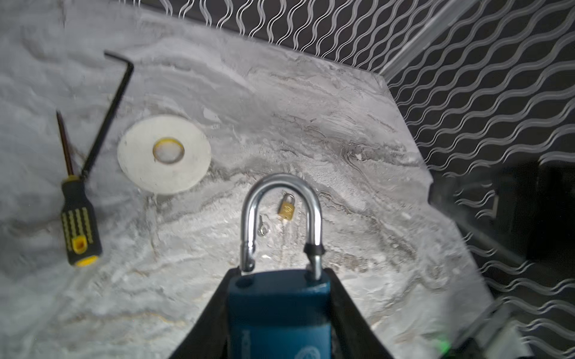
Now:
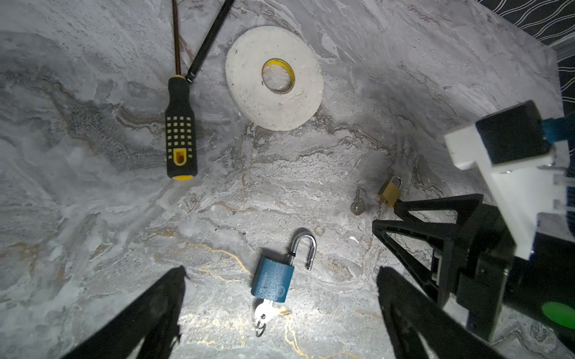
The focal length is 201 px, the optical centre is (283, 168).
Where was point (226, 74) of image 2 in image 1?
[119, 162]
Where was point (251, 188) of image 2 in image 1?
[161, 247]
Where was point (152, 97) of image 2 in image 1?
[46, 202]
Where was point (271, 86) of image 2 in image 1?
[165, 159]
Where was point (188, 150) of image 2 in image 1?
[87, 235]
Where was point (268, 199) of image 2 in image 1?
[180, 251]
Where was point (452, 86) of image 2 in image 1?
[316, 118]
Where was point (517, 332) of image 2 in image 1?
[416, 278]
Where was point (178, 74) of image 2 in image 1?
[70, 175]
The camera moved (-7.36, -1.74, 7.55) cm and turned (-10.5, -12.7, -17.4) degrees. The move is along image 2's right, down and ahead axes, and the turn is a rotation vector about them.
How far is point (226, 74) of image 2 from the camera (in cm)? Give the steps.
Same point in image 1: (119, 162)
Lens distortion: small, but non-square pixels can throw off triangulation
Depth by eye ~ 21.7 cm
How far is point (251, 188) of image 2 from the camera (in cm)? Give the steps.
Same point in image 1: (161, 247)
Lens distortion: small
Without the rotation = (161, 247) rotated by (10.5, 12.7, 17.4) degrees = (208, 174)
Disparity in x = 208 - 251 = -43 px
Pixels from centre = 208 - 283 = -75 px
Depth = (focal length * move right - pixels from centre * move ahead) / disparity = (201 * (-7.36) - (-75) * 7.55) / (-43) = (-1479.36 - (-566.25)) / (-43) = -913.11 / (-43) = 21.2 cm
